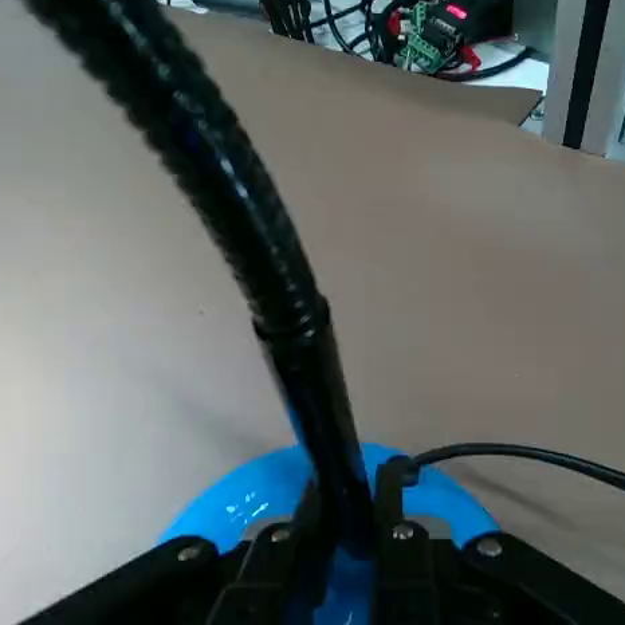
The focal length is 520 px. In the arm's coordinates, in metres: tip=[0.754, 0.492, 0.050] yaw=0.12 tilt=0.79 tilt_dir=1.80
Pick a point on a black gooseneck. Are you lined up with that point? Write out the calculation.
Black gooseneck: at (232, 221)
Going straight down, the gripper lands at: (359, 487)
Offset right in the image ~ 0.003 m
Offset up in the image ~ -0.007 m, after correcting for the viewing angle (in raw pixels, the point is above the landing spot)
Image right, in the arm's axes = (cos(yaw), sin(yaw)) = (cos(0.12), sin(0.12)) = (0.993, 0.120)
Image up, in the arm's axes = (-sin(yaw), cos(yaw)) = (-0.120, 0.993)
Move = offset right * image right + offset up * image up = 0.003 * (0.993, 0.120) + (-0.007) * (-0.120, 0.993) = (0.004, -0.007) m
Target = tip + move = (0.754, 0.492) + (0.004, -0.007) = (0.758, 0.485) m
Distance to move = sqrt(0.004**2 + (-0.007)**2) = 0.008 m
Lined up (within 0.02 m)? 0.008 < 0.02, so yes
